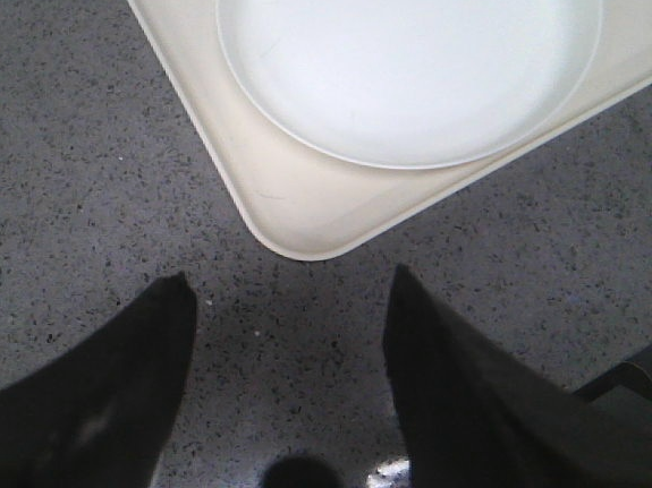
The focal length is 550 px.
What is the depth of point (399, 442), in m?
0.228
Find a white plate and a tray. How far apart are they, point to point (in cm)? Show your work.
White plate: at (404, 57), depth ≈ 28.4 cm
Tray: at (313, 205), depth ≈ 26.4 cm
Offset across the image ≈ 8.9 cm
Depth offset = 28.4 − 26.4 = 2.0 cm
Distance = √(offset across the image² + depth offset²) = √(8.9² + 2.0²) = 9.1 cm
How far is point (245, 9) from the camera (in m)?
0.295
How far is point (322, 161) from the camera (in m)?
0.270
